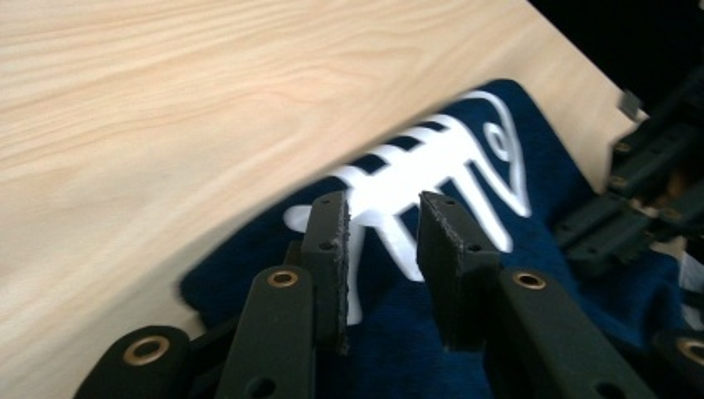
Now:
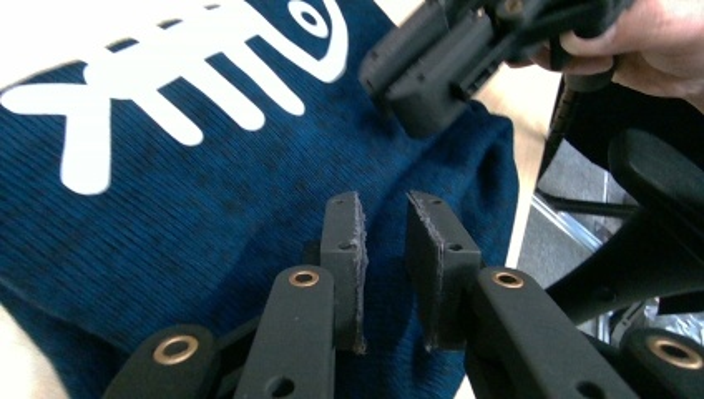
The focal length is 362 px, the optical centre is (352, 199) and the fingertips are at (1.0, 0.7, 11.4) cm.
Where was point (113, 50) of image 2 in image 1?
[368, 171]
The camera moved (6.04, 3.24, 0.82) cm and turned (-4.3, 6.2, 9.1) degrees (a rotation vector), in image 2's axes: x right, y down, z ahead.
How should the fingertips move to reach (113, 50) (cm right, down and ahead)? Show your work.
In image 1: (368, 171)
Lens distortion: small
Without the rotation = (368, 171) rotated by (4.3, -6.2, -9.1) degrees = (322, 144)
Parallax in x = 322 - 113 = 209 px
Pixels from centre = 322 - 352 = -30 px
Depth = (focal length · move right - pixels from centre · move ahead) / parallax = (362 · 6.04 - (-30) · 0.82) / 209 = (2186.48 - (-24.6)) / 209 = 2211.08 / 209 = 10.6 cm
Right of the camera = (x - centre x) · depth / focal length = (113 - 352) · 10.6 / 362 = -7.0 cm
Down from the camera = (y - centre y) · depth / focal length = (50 - 199) · 10.6 / 362 = -4.4 cm
From the fingertips = (right, down, depth) - fingertips = (-7.0, -4.4, 10.6) - (1.0, 0.7, 11.4) = (-8.0, -5.1, -0.8) cm
Would the fingertips close on that exact spot? no
